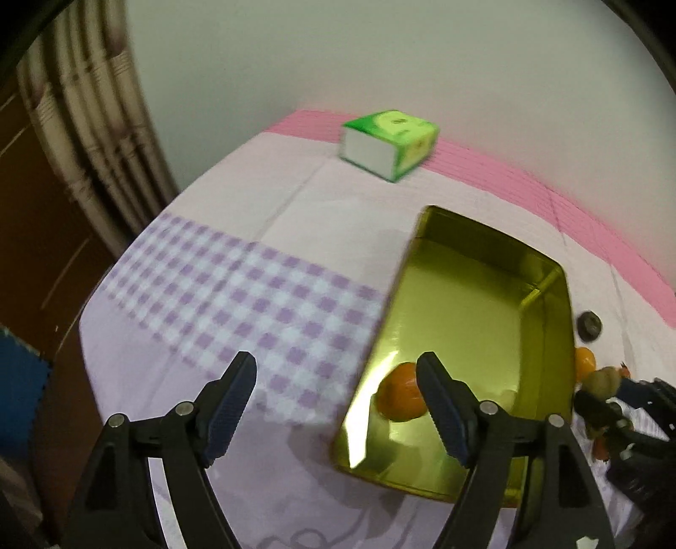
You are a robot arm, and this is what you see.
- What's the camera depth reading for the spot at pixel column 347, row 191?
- Around 31.8 centimetres.
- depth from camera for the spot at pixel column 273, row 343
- Around 20.6 centimetres.
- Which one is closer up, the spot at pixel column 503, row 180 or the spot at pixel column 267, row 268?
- The spot at pixel column 267, row 268.
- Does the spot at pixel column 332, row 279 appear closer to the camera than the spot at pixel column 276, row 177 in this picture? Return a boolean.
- True
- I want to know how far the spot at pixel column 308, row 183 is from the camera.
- Around 32.5 centimetres.
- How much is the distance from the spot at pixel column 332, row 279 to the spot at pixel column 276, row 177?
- Around 19.0 centimetres.
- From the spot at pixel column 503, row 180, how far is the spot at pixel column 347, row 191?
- Around 29.8 centimetres.
